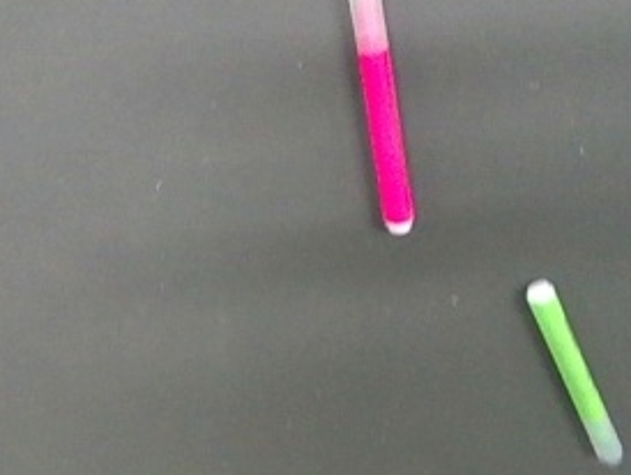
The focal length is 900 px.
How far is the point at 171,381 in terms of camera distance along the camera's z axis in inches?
19.52

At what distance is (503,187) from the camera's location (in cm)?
47.6

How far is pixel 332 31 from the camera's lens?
432 millimetres

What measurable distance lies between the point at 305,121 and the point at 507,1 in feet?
0.371

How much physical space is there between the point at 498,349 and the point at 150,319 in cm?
19.7

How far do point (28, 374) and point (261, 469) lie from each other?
14.7cm

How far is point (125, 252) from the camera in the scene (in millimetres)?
462

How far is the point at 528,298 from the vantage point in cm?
49.7

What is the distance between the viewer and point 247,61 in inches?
16.98

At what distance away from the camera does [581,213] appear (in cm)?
48.9

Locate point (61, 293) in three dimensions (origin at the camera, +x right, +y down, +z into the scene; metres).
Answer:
(-0.135, 0.030, 0.465)

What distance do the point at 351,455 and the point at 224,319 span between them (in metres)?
0.119

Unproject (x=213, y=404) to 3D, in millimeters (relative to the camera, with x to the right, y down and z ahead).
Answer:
(-59, 95, 505)

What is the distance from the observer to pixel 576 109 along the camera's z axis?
1.525 feet

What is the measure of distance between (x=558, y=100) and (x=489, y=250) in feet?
0.284

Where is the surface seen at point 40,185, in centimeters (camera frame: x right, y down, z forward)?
(-13.9, -2.6, 44.1)

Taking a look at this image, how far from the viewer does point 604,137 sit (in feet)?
1.551

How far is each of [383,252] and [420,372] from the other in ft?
0.261
